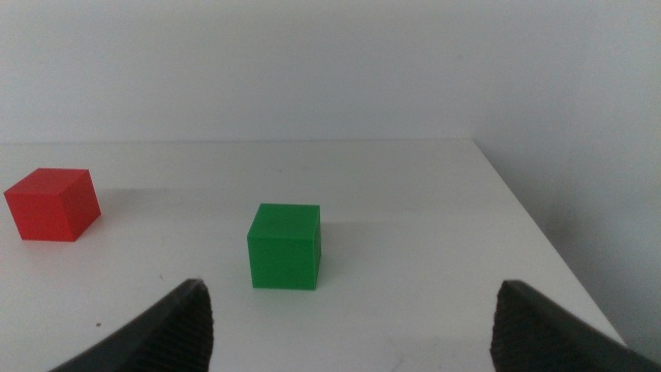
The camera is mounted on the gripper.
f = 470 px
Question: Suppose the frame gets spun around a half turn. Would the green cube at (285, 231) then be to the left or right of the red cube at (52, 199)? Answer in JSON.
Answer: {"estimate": "left"}

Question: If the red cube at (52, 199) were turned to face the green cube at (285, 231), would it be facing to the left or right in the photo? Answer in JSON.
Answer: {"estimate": "right"}

